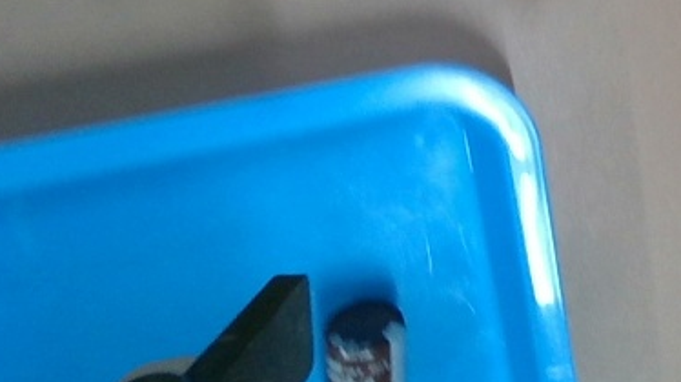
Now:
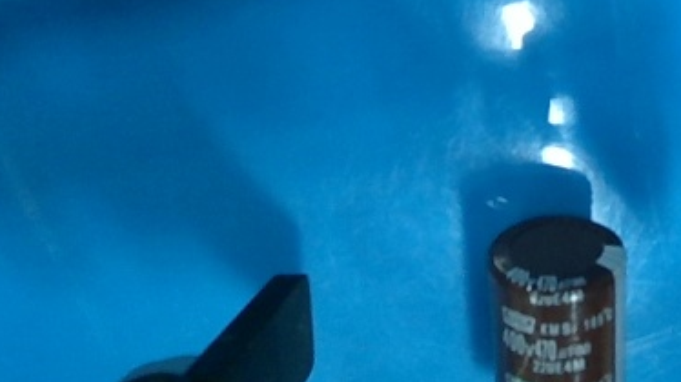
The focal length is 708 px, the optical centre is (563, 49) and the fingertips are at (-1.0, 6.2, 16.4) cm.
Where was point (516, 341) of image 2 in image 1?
[334, 377]
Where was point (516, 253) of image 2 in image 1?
[339, 325]
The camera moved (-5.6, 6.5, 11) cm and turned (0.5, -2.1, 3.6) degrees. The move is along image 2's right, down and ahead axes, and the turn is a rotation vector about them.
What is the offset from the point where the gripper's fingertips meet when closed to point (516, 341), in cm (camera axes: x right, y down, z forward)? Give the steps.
Same point in image 1: (334, 377)
Lens distortion: small
Without the rotation = (334, 377) rotated by (-0.5, 2.1, -3.6) degrees = (382, 394)
Disparity in x = 382 - 516 = -134 px
Pixels from centre = 382 - 563 = -181 px
Depth = (focal length · move right - pixels from centre · move ahead) / disparity = (708 · (-5.6) - (-181) · 11) / (-134) = (-3964.8 - (-1991)) / (-134) = -1973.8 / (-134) = 14.7 cm
Right of the camera = (x - centre x) · depth / focal length = (516 - 563) · 14.7 / 708 = -1.0 cm
Down from the camera = (y - centre y) · depth / focal length = (341 - 49) · 14.7 / 708 = 6.1 cm
From the fingertips = (right, down, depth) - fingertips = (-1.0, 6.1, 14.7) - (-1.0, 6.2, 16.4) = (0.0, -0.1, -1.7) cm
Between the fingers? yes
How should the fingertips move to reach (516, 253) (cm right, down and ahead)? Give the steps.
Same point in image 1: (339, 325)
Lens distortion: small
Without the rotation = (339, 325) rotated by (-0.5, 2.1, -3.6) degrees = (384, 342)
Disparity in x = 384 - 516 = -132 px
Pixels from centre = 384 - 563 = -179 px
Depth = (focal length · move right - pixels from centre · move ahead) / disparity = (708 · (-5.6) - (-179) · 11) / (-132) = (-3964.8 - (-1969)) / (-132) = -1995.8 / (-132) = 15.1 cm
Right of the camera = (x - centre x) · depth / focal length = (516 - 563) · 15.1 / 708 = -1.0 cm
Down from the camera = (y - centre y) · depth / focal length = (253 - 49) · 15.1 / 708 = 4.4 cm
From the fingertips = (right, down, depth) - fingertips = (-1.0, 4.4, 15.1) - (-1.0, 6.2, 16.4) = (0.0, -1.8, -1.3) cm
Between the fingers? no
